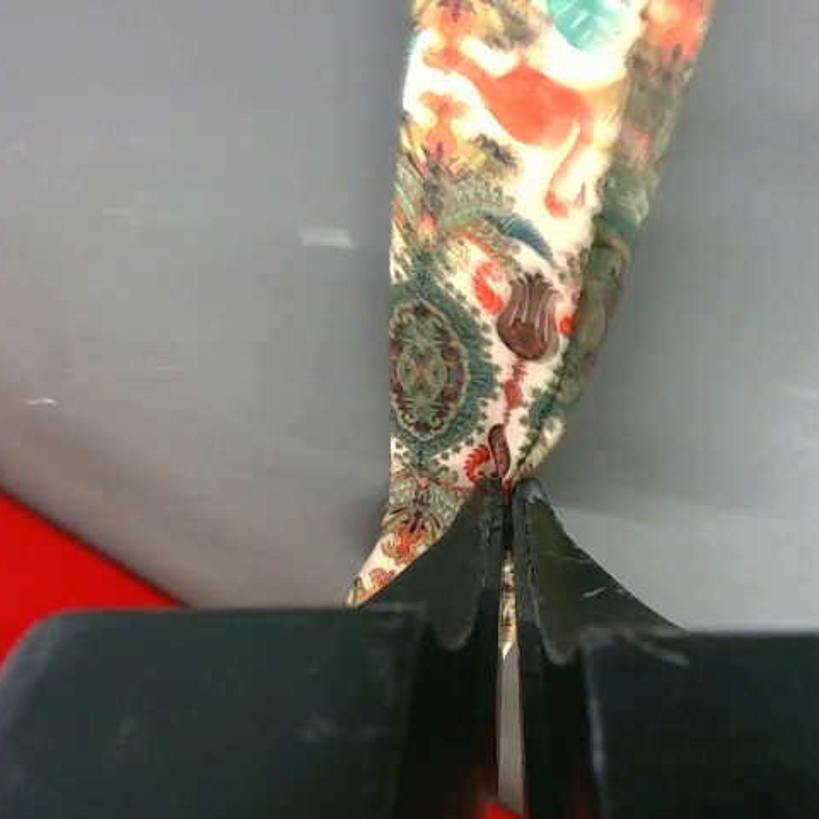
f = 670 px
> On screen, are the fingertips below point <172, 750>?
no
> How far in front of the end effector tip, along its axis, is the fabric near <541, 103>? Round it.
2 centimeters
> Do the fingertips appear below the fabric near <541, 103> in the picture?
yes
